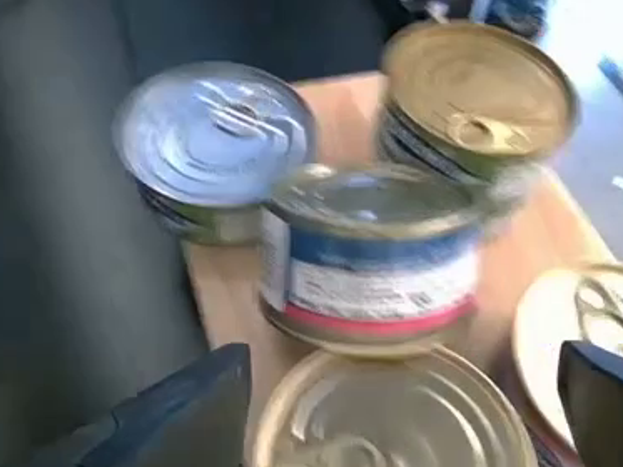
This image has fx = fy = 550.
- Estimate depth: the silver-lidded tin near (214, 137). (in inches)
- 9.5 in.
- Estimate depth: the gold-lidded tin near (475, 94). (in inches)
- 9.1 in.
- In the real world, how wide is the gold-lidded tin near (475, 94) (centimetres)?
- 8.5 cm.
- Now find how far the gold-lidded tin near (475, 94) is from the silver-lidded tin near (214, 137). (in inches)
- 4.5 in.
